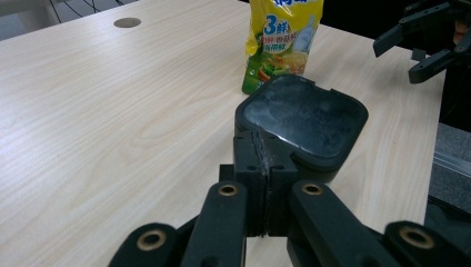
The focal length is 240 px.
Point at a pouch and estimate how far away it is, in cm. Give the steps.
Location: (283, 38)
Opposite edges: (245, 44), (309, 49)
Span in the image = √((309 - 245)² + (49 - 44)²) = 64 px
Real span ≈ 7.5 cm
Depth = focal length × real span / span in the image = 240 × 7.5 / 64 = 28.1 cm
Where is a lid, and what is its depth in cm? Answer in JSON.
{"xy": [302, 119], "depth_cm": 14.9}
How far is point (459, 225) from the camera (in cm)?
29.7
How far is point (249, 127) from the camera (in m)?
0.144
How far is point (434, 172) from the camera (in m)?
1.051
